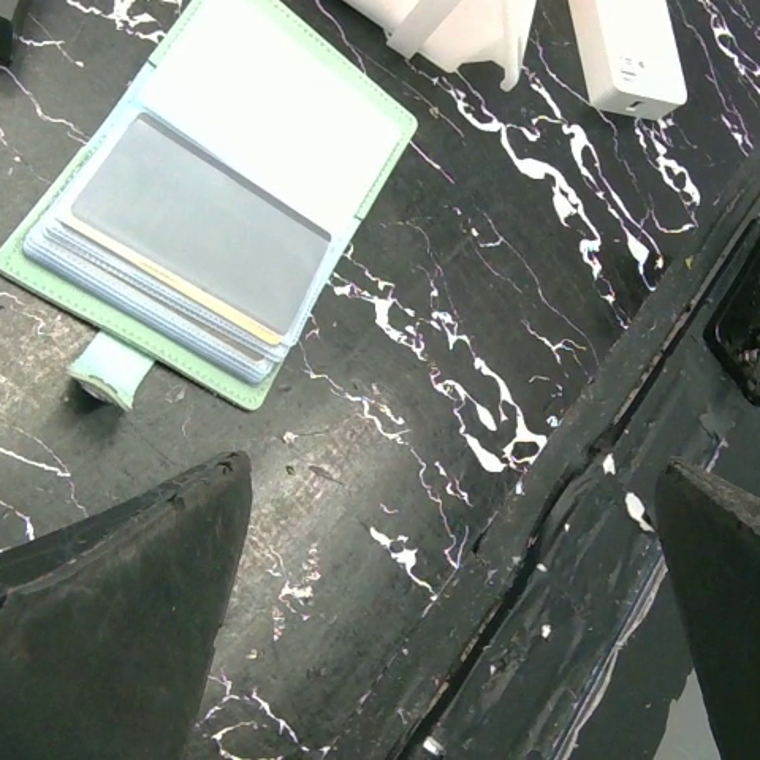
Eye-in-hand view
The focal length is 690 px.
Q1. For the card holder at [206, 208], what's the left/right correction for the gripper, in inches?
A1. Left 3.7 inches.

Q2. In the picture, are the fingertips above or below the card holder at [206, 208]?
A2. Below.

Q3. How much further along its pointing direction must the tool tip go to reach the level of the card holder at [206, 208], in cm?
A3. 13.7 centimeters.

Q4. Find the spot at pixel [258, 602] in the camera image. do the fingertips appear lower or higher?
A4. Higher.

